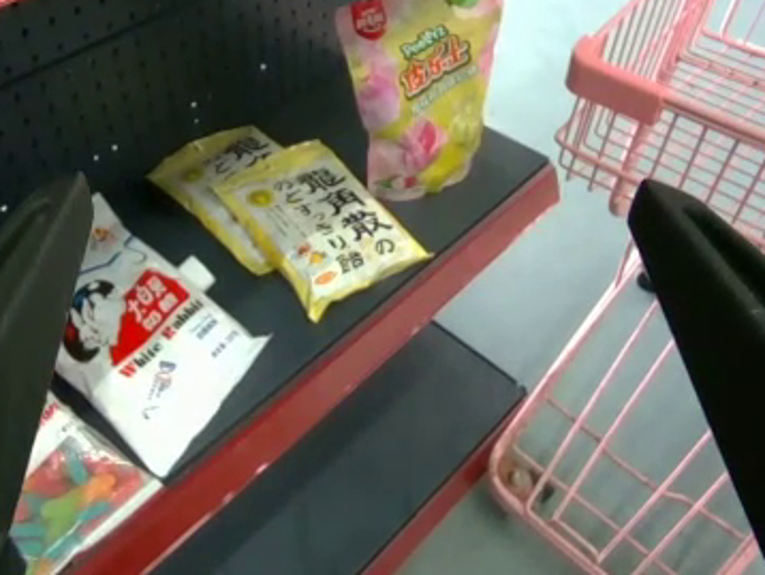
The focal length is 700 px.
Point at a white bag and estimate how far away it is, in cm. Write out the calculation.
Location: (159, 351)
Edge pixels: (82, 391), (181, 276)
Span in pixels = sqrt((181 - 82)^2 + (391 - 276)^2) = 152 px
Actual span: about 11.6 cm
Depth = focal length * actual span / span in pixels = 700 * 11.6 / 152 = 53.4 cm
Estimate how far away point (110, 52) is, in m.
0.634
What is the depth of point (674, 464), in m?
0.947
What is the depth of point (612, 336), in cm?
110.2
